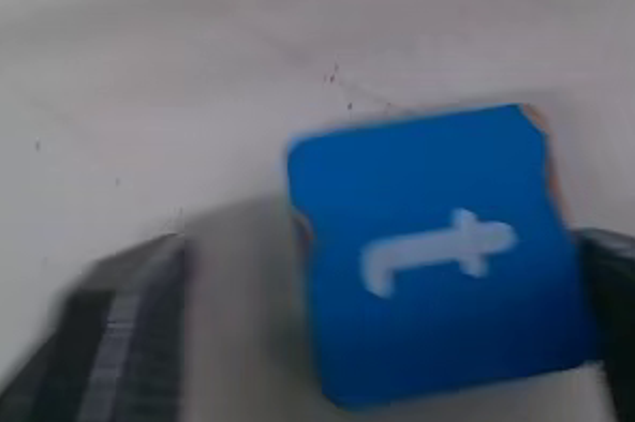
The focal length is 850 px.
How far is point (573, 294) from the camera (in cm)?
9.6
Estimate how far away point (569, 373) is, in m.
0.098
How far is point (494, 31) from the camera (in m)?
0.111
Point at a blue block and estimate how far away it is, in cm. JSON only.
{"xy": [438, 247], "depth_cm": 9.6}
